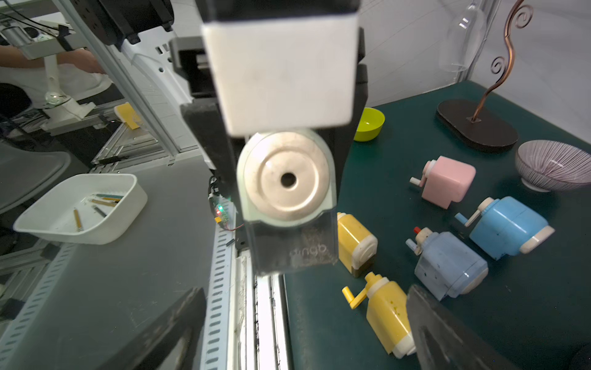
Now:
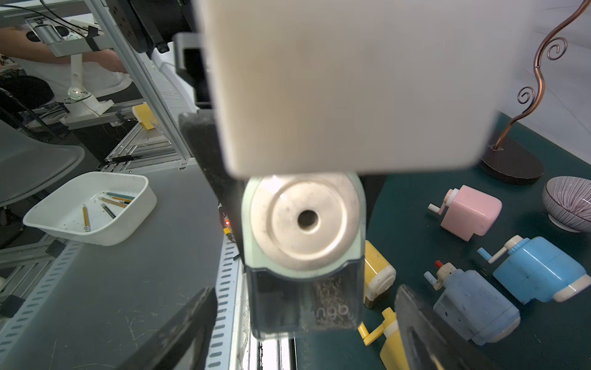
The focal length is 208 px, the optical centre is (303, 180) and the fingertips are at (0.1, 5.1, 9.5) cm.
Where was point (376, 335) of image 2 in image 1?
[360, 299]
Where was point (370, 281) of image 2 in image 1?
[353, 250]
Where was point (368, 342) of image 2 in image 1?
[354, 305]
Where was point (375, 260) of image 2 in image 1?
[357, 231]
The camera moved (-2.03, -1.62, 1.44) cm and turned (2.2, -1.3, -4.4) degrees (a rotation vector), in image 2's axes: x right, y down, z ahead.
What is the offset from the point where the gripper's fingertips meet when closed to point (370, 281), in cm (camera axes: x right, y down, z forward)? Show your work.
Same point in image 1: (353, 250)
Lens distortion: small, but non-square pixels can throw off triangulation
Depth ≈ 29.0 cm
Right of the camera ≈ 9.4 cm
Down from the camera ≈ 13.1 cm
Offset = (right, down, depth) − fingertips = (9.4, 13.1, 29.0) − (0.1, 5.1, 9.5) = (9.3, 8.0, 19.5) cm
If I closed now, would that point be between the fingertips? no
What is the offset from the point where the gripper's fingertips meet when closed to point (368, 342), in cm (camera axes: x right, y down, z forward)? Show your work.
Same point in image 1: (354, 305)
Lens distortion: small, but non-square pixels can throw off triangulation
Depth ≈ 28.1 cm
Right of the camera ≈ 8.8 cm
Down from the camera ≈ 20.5 cm
Offset = (right, down, depth) − fingertips = (8.8, 20.5, 28.1) − (0.1, 5.1, 9.5) = (8.7, 15.4, 18.6) cm
If I closed now, would that point be between the fingertips? no
